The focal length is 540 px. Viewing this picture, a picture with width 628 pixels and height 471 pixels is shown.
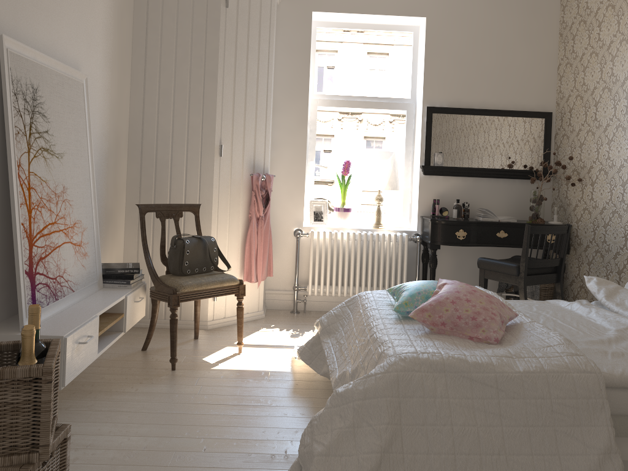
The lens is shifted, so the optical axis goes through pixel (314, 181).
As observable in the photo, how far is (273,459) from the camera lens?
82.6 inches

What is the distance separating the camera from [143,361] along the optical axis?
3.12 metres

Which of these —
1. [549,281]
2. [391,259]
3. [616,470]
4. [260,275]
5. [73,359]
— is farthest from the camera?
[391,259]

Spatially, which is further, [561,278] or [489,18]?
[489,18]

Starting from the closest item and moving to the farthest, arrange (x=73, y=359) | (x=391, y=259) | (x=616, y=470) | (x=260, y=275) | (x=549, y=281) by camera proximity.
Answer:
(x=616, y=470) < (x=73, y=359) < (x=549, y=281) < (x=260, y=275) < (x=391, y=259)

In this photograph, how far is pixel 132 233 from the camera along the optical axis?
3806 mm

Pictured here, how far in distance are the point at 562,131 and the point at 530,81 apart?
0.50 m

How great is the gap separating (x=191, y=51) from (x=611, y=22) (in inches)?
116

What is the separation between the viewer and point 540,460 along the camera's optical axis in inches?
65.7

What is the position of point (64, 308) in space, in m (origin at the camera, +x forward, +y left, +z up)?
(2.47, 1.14, -0.58)

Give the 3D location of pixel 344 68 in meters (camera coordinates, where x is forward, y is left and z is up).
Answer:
(4.78, -0.27, 0.99)

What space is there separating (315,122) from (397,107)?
2.39 feet

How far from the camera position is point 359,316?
2599 millimetres

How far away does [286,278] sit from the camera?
4.48m

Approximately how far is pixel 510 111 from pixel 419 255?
1.42m

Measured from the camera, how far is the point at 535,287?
4.13m

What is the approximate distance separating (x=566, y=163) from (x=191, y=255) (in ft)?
9.88

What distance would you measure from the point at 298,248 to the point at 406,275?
3.10ft

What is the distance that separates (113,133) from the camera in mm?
3503

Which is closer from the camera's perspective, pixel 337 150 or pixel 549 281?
pixel 549 281

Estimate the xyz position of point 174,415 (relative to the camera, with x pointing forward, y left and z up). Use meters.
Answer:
(2.44, 0.63, -1.06)

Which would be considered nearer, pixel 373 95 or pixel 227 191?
pixel 227 191

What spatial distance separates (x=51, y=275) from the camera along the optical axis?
2.40m
